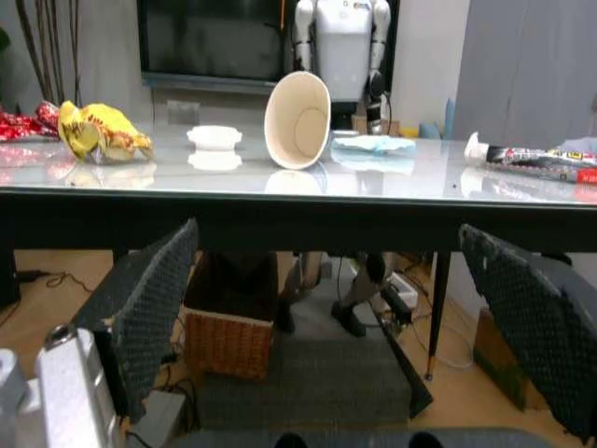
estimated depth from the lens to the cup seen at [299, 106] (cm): 38.9
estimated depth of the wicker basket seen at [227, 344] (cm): 103.8
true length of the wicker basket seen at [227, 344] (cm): 28.7
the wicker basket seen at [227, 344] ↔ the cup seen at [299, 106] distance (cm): 81.5
